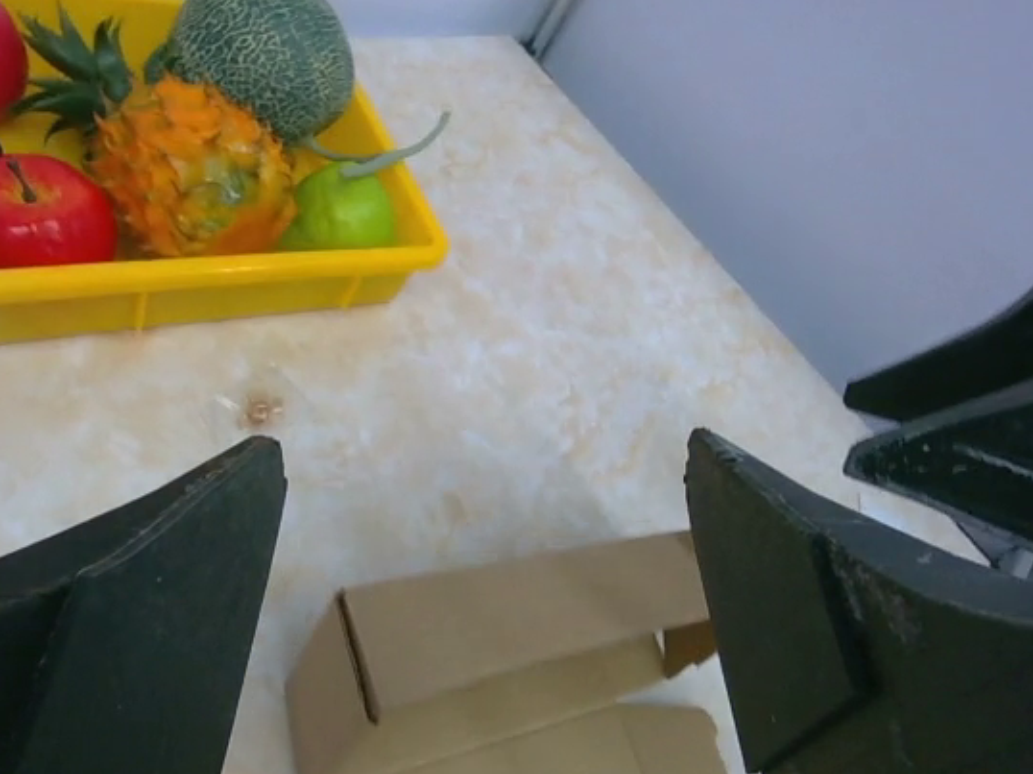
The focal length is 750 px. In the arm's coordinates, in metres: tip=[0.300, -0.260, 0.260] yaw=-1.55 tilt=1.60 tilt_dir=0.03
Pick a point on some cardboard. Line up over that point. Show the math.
Cardboard: pixel (425, 723)
Going straight down, the gripper lands at: (241, 754)
Offset right in the image ≈ 0.083 m
Offset up in the image ≈ 0.022 m
Image right, in the arm's axes = (cos(yaw), sin(yaw)) = (cos(-1.55), sin(-1.55)) = (0.021, -1.000)
Image up, in the arm's axes = (-sin(yaw), cos(yaw)) = (1.000, 0.021)
Move = offset right · image right + offset up · image up = 0.083 · (0.021, -1.000) + 0.022 · (1.000, 0.021) = (0.024, -0.083) m
Goal = tip + move = (0.300, -0.260) + (0.024, -0.083) = (0.324, -0.343) m
Distance to move = √(0.024² + (-0.083)²) = 0.086 m
Lined up before moving (within 0.02 m)? 0.086 ≥ 0.02, so no
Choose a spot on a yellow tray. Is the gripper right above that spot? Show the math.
Yellow tray: pixel (33, 304)
Going straight down, the gripper lands at: (241, 754)
Offset right in the image ≈ -0.144 m
Offset up in the image ≈ 0.167 m
Image right, in the arm's axes = (cos(yaw), sin(yaw)) = (cos(-1.55), sin(-1.55)) = (0.021, -1.000)
Image up, in the arm's axes = (-sin(yaw), cos(yaw)) = (1.000, 0.021)
Move = offset right · image right + offset up · image up = -0.144 · (0.021, -1.000) + 0.167 · (1.000, 0.021) = (0.164, 0.148) m
Goal = tip + move = (0.300, -0.260) + (0.164, 0.148) = (0.464, -0.112) m
Distance to move = √(0.164² + 0.148²) = 0.221 m
Lined up (within 0.02 m)? 0.221 ≥ 0.02, so no
